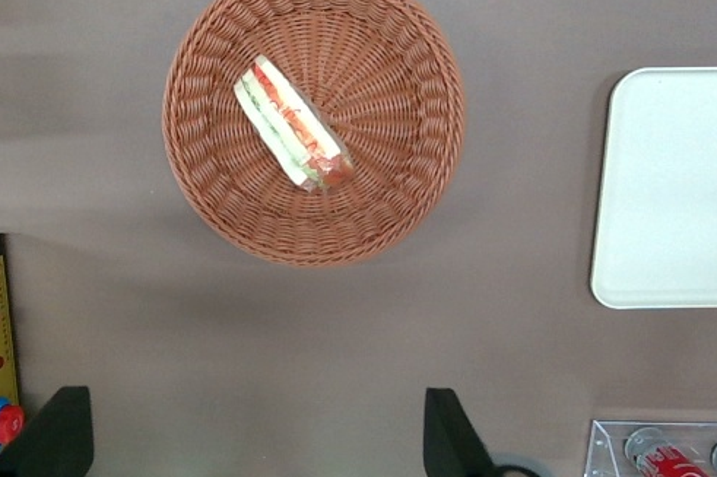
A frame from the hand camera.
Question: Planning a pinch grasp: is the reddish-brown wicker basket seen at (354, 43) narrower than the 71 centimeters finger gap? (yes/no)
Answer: Yes.

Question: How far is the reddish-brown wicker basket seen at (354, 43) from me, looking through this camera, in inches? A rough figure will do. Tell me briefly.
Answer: The reddish-brown wicker basket seen at (354, 43) has a depth from the camera of 23 inches.

